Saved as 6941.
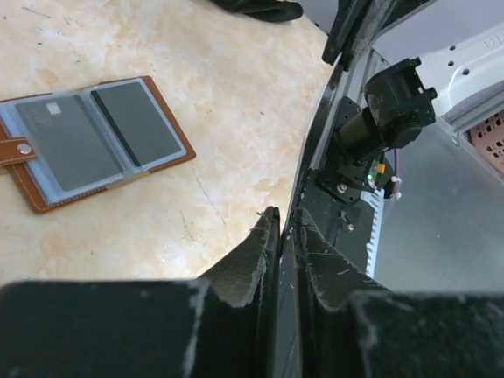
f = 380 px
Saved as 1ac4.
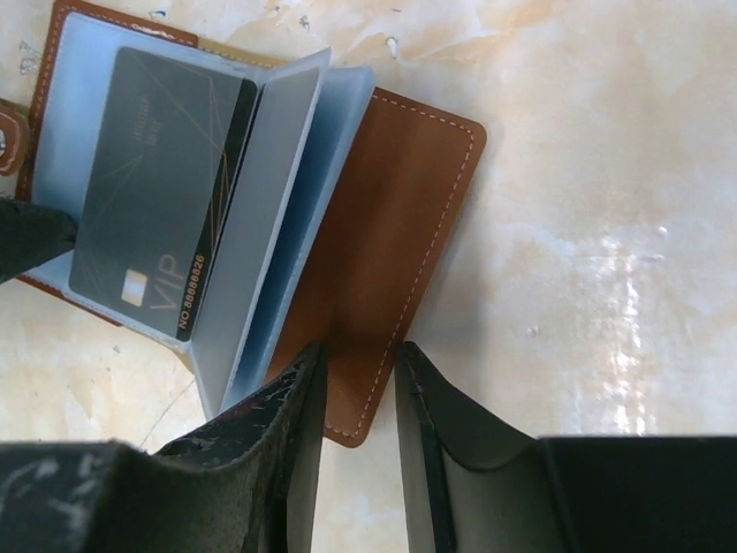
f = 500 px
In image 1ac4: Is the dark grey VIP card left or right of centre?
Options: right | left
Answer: left
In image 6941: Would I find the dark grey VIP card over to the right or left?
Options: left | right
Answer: left
